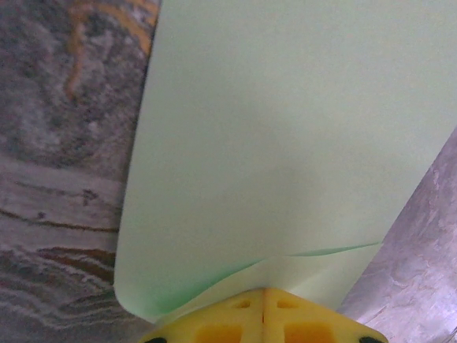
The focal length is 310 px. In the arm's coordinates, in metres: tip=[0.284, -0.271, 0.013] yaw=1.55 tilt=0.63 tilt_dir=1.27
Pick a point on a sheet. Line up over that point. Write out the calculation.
Sheet: pixel (299, 142)
Spot straight below the gripper: (258, 303)
Offset right in the image ≈ 0.009 m
Offset up in the image ≈ 0.052 m
Image right, in the arm's axes = (cos(yaw), sin(yaw)) = (cos(1.55), sin(1.55)) = (0.021, 1.000)
Image up, in the arm's axes = (-sin(yaw), cos(yaw)) = (-1.000, 0.021)
Move = offset right × image right + offset up × image up = 0.009 × (0.021, 1.000) + 0.052 × (-1.000, 0.021) = (-0.052, 0.010) m
Target = tip + move = (0.284, -0.271) + (-0.052, 0.010) = (0.232, -0.261) m
Length of the move = √((-0.052)² + 0.010²) = 0.053 m
Lined up before moving (within 0.02 m)? 0.053 ≥ 0.02, so no
